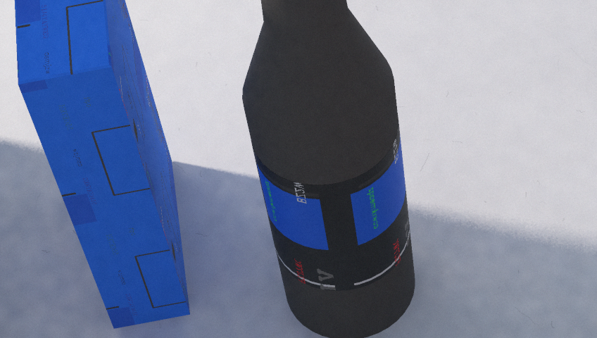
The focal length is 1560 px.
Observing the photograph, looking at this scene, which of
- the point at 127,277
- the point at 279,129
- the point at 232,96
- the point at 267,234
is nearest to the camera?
the point at 279,129

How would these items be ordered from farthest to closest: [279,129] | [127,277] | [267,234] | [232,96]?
[232,96] → [267,234] → [127,277] → [279,129]

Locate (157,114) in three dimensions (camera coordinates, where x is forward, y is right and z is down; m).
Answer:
(0.745, -0.067, -0.026)

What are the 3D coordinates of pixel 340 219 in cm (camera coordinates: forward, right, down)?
(63.1, 1.7, 2.0)

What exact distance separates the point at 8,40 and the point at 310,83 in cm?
31.2

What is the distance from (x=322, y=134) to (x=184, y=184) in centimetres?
19.0

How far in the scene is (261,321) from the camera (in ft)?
2.342

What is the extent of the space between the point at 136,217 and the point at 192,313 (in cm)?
8.0

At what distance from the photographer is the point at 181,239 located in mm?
748

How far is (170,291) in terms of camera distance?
0.703m

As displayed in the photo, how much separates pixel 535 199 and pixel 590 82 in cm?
7.8

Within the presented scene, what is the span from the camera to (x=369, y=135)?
600mm

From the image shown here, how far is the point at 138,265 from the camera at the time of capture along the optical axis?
68.5 centimetres

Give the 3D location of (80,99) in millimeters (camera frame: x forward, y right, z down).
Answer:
(597, -83, -26)

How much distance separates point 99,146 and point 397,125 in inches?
4.67

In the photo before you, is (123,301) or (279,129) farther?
(123,301)

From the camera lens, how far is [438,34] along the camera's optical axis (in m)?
0.810

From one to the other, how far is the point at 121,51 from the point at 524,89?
0.776 feet

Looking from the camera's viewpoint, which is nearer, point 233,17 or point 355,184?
point 355,184

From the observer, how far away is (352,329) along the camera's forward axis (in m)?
0.695

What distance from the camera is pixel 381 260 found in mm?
664

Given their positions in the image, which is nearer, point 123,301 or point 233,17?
point 123,301

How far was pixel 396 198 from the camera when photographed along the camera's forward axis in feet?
2.116
